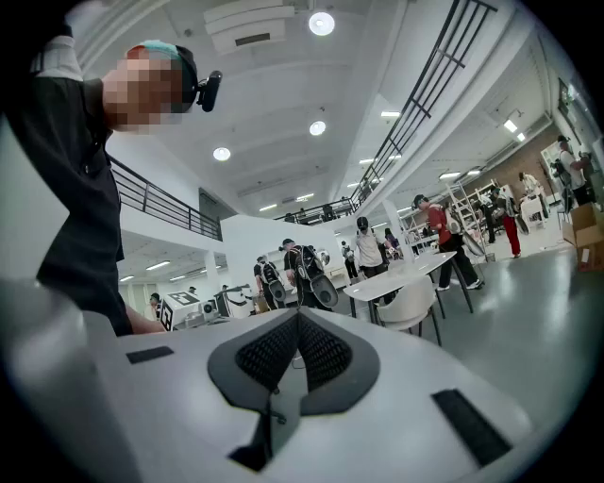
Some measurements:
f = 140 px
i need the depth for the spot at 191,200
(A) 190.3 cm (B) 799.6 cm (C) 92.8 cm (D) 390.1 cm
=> D
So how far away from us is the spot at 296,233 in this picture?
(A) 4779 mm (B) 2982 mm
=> A
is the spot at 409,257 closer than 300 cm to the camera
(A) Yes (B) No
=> B
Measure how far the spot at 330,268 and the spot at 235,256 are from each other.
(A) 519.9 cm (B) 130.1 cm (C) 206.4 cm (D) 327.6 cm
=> D
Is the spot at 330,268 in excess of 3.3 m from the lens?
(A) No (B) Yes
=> B
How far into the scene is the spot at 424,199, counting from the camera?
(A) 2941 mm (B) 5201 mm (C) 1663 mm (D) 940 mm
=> C
